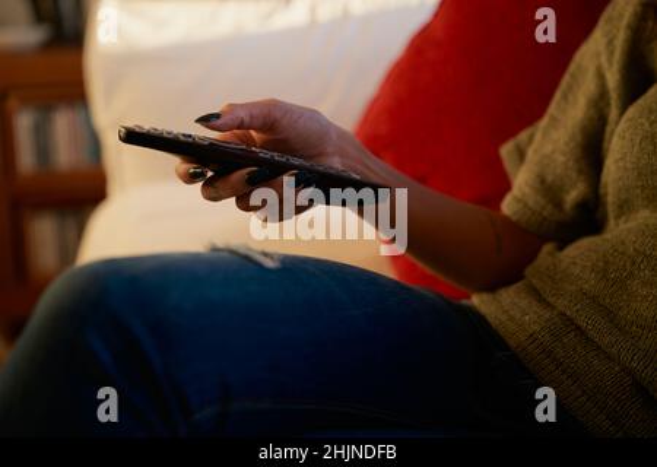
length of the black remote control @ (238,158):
19.5cm
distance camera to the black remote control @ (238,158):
103.1cm
